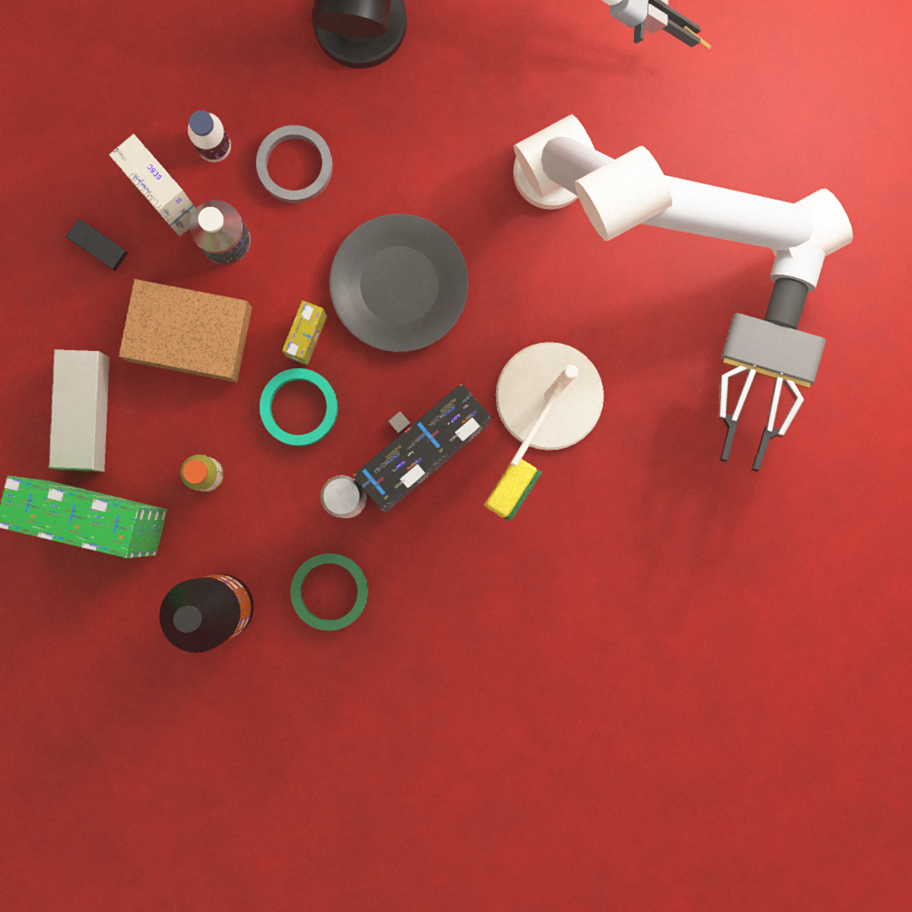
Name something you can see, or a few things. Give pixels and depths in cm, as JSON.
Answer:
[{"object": "box", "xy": [81, 517], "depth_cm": 199.3}]

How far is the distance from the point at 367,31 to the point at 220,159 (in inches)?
10.89

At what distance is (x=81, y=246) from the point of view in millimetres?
2207

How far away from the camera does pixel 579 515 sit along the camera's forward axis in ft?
7.287

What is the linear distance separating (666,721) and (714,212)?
69.7 centimetres

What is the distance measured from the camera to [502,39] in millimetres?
2248

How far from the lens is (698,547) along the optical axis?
2.222 meters

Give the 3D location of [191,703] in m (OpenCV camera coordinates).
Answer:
(-0.352, 0.329, 2.202)

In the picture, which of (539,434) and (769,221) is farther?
(539,434)

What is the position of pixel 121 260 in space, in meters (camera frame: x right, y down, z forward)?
(-0.448, -0.262, 2.220)

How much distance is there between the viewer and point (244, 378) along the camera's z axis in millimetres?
2223

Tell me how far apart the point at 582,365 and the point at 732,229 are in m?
0.330

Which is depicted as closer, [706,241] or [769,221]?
[769,221]

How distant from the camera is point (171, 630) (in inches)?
76.76

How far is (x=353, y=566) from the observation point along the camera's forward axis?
2.190 meters

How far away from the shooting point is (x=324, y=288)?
2.230m

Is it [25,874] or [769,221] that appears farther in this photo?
[25,874]

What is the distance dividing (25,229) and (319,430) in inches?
18.98
